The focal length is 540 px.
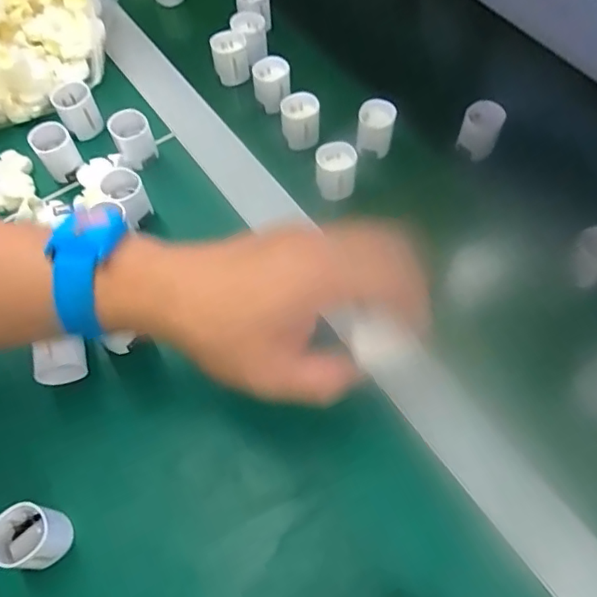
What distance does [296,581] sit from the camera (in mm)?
295

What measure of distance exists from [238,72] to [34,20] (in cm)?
18.4

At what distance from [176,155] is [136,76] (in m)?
0.13

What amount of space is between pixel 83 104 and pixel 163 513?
0.32 m

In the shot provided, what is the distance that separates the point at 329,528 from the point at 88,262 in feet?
0.64

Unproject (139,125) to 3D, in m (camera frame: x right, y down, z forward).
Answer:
(-0.121, -0.131, 0.410)

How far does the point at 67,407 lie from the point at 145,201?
0.498 ft

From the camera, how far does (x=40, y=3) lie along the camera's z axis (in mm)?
486

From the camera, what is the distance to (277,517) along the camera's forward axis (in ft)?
1.01

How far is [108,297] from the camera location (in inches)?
10.06

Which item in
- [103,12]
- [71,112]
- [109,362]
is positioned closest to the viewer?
[109,362]

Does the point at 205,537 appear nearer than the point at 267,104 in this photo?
Yes

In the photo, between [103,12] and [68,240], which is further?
[103,12]

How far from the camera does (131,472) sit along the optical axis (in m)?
0.34

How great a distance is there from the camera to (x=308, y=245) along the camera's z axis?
245 mm

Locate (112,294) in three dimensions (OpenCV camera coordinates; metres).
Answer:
(-0.088, -0.002, 0.255)

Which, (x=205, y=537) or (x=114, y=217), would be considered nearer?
(x=114, y=217)

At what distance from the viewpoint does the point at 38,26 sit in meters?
0.48

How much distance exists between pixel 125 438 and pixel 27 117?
288 mm

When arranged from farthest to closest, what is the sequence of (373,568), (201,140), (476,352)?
(476,352) → (201,140) → (373,568)

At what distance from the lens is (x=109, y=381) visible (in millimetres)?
356

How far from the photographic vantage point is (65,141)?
1.332 ft

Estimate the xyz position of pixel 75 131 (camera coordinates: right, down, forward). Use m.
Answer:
(-0.183, -0.137, 0.443)
